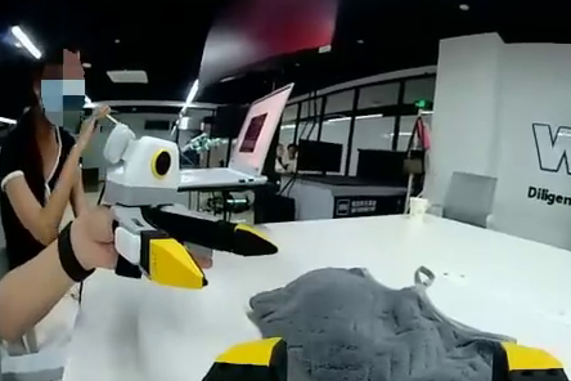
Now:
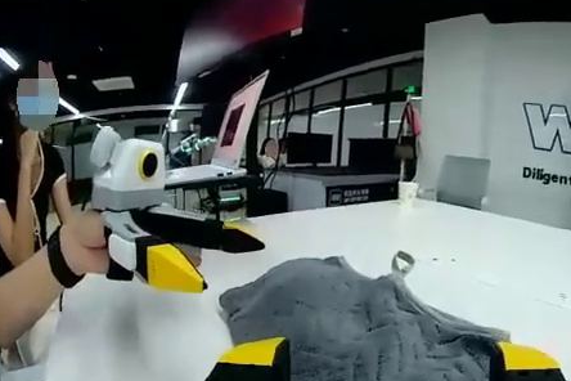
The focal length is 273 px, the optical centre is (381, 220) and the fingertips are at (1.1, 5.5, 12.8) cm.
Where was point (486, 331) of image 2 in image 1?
[496, 337]
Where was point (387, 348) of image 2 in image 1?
[416, 348]
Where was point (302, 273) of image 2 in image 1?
[333, 282]
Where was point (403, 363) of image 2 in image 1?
[428, 361]
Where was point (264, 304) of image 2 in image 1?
[301, 308]
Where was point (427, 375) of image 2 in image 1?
[449, 371]
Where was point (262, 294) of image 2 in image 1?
[299, 298]
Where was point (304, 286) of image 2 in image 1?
[338, 293]
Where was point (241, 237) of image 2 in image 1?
[253, 240]
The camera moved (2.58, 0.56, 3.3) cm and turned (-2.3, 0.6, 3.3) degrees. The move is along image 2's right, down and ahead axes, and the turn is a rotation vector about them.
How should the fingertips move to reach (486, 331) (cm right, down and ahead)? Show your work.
Match in image 1: (496, 337)
Lens distortion: too large to triangulate
Depth ≈ 18.0 cm
Right of the camera ≈ 7.8 cm
Down from the camera ≈ 8.2 cm
From the fingertips = (right, down, depth) - fingertips = (7.8, 8.2, 18.0) - (1.1, 5.5, 12.8) = (6.7, 2.7, 5.2) cm
If I closed now, would that point be between the fingertips? no
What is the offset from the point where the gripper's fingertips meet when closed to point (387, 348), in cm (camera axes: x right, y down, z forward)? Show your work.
Match in image 1: (416, 348)
Lens distortion: too large to triangulate
Depth ≈ 16.7 cm
Right of the camera ≈ 0.4 cm
Down from the camera ≈ 8.4 cm
From the fingertips = (right, down, depth) - fingertips = (0.4, 8.4, 16.7) - (1.1, 5.5, 12.8) = (-0.7, 2.9, 3.9) cm
If I closed now, would that point be between the fingertips? no
